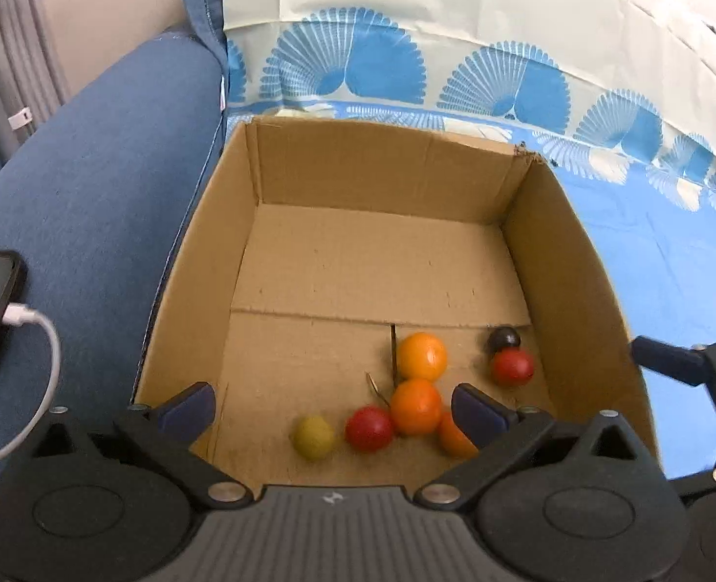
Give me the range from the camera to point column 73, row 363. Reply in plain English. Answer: Around 0.156 m.
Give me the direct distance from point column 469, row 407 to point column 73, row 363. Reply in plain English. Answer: roughly 0.203 m
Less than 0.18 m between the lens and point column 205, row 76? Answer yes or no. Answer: no
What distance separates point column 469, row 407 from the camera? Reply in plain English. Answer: Roughly 0.120 m.
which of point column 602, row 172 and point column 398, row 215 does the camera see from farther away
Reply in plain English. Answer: Point column 602, row 172 is the more distant one.
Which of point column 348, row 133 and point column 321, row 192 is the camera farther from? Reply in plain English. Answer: I think point column 321, row 192.
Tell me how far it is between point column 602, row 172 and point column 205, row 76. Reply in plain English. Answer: The distance is about 0.670 m.
